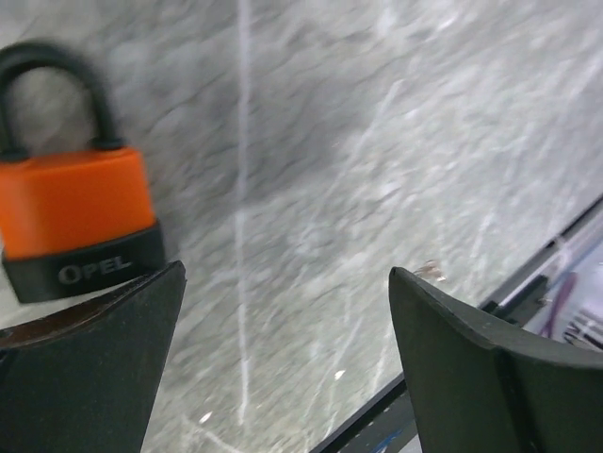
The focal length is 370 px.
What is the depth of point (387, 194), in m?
0.22
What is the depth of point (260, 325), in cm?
20.7
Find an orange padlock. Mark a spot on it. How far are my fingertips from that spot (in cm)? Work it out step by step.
Where the fingertips would meet: pixel (285, 272), depth ≈ 14.9 cm
Orange padlock: pixel (80, 228), depth ≈ 11.0 cm
Ahead = object depth − fingertip depth = 11.0 − 14.9 = -3.9 cm
Right of the fingertips ≈ -6.0 cm
Down from the fingertips ≈ -1.8 cm
Total distance = √(ahead² + right² + down²) = √((-3.9)² + (-6.0)² + (-1.8)²) = 7.4 cm
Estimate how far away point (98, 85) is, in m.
0.11
